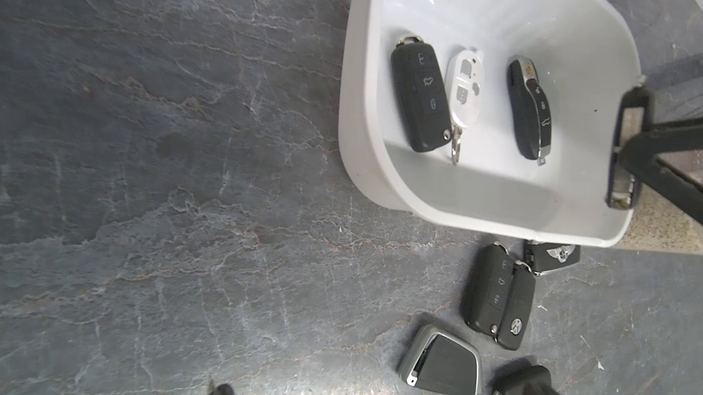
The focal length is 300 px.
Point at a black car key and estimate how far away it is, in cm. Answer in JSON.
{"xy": [420, 90], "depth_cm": 19.4}
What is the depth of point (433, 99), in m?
0.20
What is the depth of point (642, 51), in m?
0.39
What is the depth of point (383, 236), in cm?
20.5
